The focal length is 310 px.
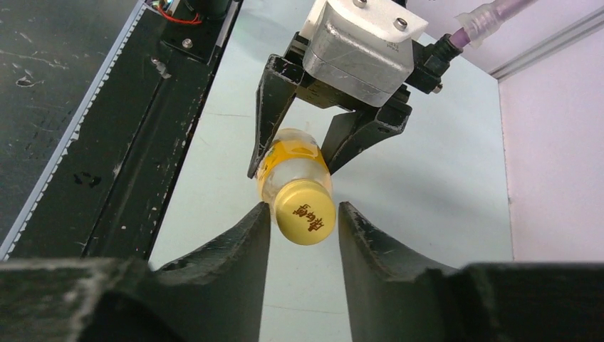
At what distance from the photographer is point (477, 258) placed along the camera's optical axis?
0.615 metres

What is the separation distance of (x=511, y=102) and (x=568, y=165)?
0.240 m

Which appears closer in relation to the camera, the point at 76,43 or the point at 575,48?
the point at 76,43

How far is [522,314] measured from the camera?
0.101ft

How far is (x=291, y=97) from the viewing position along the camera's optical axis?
0.634 feet

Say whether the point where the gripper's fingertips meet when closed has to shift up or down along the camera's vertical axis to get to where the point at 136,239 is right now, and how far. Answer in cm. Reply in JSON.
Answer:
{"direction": "down", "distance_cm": 6.2}

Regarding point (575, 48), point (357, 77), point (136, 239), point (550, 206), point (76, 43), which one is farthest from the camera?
point (575, 48)

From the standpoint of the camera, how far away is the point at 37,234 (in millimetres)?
318

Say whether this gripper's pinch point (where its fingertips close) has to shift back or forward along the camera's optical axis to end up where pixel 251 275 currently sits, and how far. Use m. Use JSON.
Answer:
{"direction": "back", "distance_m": 0.048}

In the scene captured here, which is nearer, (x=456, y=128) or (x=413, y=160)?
(x=413, y=160)

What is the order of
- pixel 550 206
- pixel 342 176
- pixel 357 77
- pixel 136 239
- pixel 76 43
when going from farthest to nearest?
pixel 550 206 → pixel 342 176 → pixel 76 43 → pixel 136 239 → pixel 357 77

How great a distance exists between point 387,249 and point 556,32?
0.949m

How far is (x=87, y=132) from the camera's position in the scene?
0.365 metres

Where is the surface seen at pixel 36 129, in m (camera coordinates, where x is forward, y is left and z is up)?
(0.344, 0.304, 0.048)

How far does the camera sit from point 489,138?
2.477 ft

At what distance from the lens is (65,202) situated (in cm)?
33.6

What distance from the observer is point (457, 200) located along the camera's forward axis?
636 mm

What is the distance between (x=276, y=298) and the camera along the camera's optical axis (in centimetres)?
41.4

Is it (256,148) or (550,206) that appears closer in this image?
(256,148)

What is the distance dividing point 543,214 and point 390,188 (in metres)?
0.379

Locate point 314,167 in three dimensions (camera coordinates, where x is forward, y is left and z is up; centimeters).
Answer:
(18.9, -0.6, 0.2)

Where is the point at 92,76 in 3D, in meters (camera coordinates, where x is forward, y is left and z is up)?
(0.384, 0.269, 0.120)

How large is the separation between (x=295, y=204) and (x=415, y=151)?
528 mm

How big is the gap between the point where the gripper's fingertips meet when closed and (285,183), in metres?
0.027

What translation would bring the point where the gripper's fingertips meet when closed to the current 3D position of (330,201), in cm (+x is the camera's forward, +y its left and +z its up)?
(0.0, -1.3, 0.3)

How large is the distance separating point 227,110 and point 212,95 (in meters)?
0.030

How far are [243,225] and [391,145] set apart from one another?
0.522 meters
